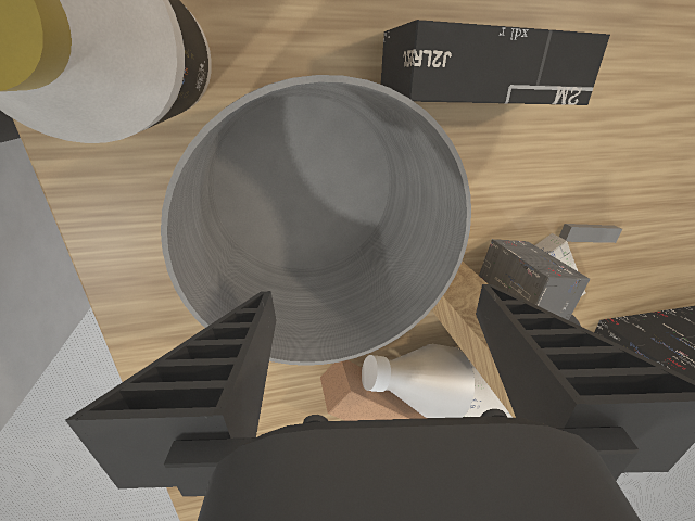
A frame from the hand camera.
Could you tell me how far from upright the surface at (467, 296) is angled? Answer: ~0°
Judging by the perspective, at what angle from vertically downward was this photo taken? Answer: ~30°
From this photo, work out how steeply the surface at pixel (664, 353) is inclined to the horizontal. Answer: ~90°
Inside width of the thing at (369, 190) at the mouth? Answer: ~14.1 centimeters
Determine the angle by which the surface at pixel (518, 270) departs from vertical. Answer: ~0°
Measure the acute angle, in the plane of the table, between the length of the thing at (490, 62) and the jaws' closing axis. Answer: ~3°
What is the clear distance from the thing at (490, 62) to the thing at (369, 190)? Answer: ~0.9 centimeters
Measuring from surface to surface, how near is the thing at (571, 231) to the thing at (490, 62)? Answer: ~12.3 centimeters
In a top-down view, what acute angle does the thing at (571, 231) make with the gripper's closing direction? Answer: ~9°
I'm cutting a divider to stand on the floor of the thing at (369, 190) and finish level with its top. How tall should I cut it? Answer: ~9.5 centimeters
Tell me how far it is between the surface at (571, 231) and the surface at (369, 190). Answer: ~19.8 centimeters
